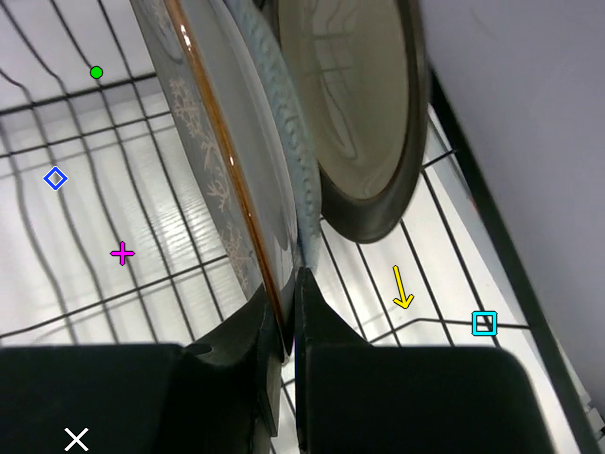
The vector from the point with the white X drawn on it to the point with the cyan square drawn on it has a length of 0.399 m.
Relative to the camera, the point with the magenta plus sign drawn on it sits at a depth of 0.312 m.
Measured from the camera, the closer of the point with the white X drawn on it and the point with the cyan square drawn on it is the point with the white X drawn on it.
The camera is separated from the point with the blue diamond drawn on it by 0.313 m.
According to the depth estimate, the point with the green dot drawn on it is 0.336 m from the camera.
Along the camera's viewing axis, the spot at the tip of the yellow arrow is 0.353 m out.
